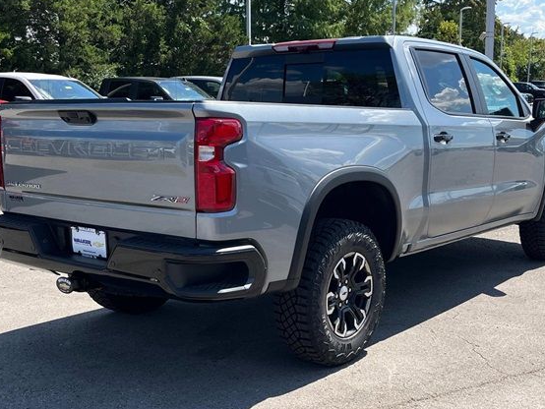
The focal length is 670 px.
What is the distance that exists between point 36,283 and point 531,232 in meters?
4.52

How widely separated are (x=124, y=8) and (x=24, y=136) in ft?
93.6

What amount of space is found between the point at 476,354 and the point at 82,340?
8.41ft

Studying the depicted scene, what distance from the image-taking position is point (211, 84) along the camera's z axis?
17811 mm

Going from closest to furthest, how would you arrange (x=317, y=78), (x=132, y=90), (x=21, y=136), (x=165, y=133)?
(x=165, y=133), (x=21, y=136), (x=317, y=78), (x=132, y=90)

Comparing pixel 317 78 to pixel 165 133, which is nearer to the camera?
pixel 165 133

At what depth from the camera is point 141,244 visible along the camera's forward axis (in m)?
3.39

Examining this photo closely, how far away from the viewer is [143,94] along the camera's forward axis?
50.4 ft

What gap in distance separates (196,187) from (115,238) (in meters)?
0.64

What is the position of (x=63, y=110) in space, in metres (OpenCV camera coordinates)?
(-1.16, -0.52, 3.76)

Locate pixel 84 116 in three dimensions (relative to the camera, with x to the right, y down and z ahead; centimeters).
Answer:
(-102, -48, 367)

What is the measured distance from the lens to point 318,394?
3656 millimetres

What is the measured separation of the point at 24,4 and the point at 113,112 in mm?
22884

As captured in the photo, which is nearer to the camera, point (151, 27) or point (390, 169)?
point (390, 169)

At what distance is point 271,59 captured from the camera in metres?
5.21

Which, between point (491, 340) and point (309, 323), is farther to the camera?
point (491, 340)

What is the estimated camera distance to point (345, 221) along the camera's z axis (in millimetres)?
4028

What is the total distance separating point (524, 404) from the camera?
11.5ft

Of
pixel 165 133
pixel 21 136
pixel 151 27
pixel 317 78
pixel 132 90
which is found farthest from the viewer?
pixel 151 27

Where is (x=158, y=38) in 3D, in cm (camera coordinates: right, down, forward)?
(-529, -772, 3131)

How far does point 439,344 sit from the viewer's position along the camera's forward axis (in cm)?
436

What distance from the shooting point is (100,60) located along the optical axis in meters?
27.6

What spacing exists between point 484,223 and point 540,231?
116 centimetres
